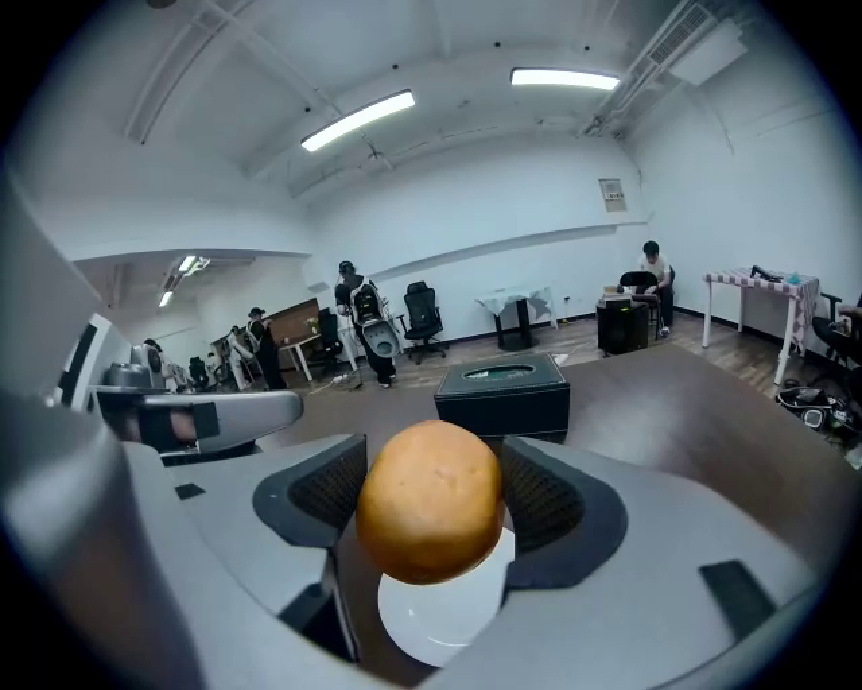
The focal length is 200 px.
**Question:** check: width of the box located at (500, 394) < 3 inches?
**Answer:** No.

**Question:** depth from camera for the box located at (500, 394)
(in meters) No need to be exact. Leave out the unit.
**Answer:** 0.30

